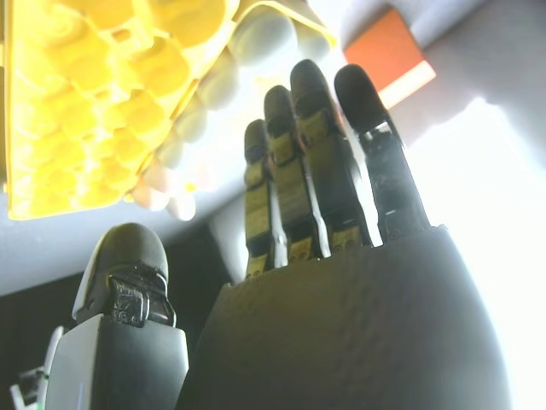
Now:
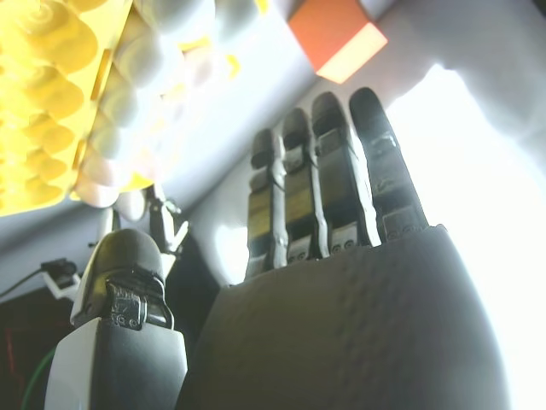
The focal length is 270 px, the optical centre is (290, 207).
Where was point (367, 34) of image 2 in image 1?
[420, 70]
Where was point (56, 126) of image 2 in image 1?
[131, 139]
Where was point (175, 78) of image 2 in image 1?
[246, 105]
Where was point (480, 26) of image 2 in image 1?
[527, 65]
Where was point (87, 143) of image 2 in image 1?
[154, 155]
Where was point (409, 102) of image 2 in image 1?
[447, 131]
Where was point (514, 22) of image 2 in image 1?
out of view
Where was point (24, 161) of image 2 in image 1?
[98, 168]
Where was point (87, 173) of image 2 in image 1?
[146, 180]
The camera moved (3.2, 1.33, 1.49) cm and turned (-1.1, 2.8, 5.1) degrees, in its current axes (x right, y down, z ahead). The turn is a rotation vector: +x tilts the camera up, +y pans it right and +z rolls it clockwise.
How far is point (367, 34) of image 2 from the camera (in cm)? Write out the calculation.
Match in image 1: (420, 70)
Lens distortion: small
With the camera's turn undone = (420, 70) rotated by (1.1, -2.8, -5.1) degrees = (393, 56)
Parallax in x = 393 - 367 = 26 px
Pixels from centre = 393 - 290 = 103 px
Depth = (focal length × move right - pixels from centre × move ahead) / parallax = (270 × 3.2 - 103 × 1.49) / 26 = (864 - 153.47) / 26 = 710.53 / 26 = 27.3 cm
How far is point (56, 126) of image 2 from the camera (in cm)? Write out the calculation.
Match in image 1: (131, 139)
Lens distortion: too large to triangulate
Depth by eye ≈ 20.5 cm
